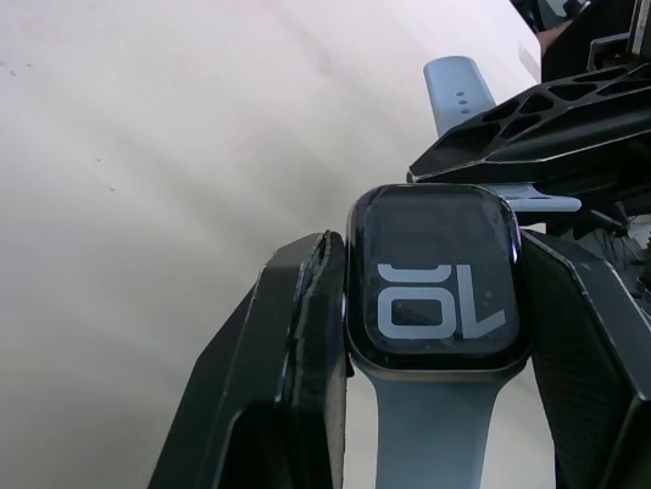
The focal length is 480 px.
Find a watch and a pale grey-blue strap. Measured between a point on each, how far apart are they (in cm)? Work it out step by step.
Watch: pixel (437, 321), depth ≈ 8.3 cm
Pale grey-blue strap: pixel (434, 424), depth ≈ 8.8 cm
Difference in the image plane ≈ 2.0 cm
Depth difference = 8.8 - 8.3 = 0.5 cm
Straight-line distance = sqrt(difference in the image plane^2 + depth difference^2) = sqrt(2.0^2 + 0.5^2) = 2.1 cm
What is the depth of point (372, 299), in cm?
8.6
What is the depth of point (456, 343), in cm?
8.1
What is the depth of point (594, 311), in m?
0.06
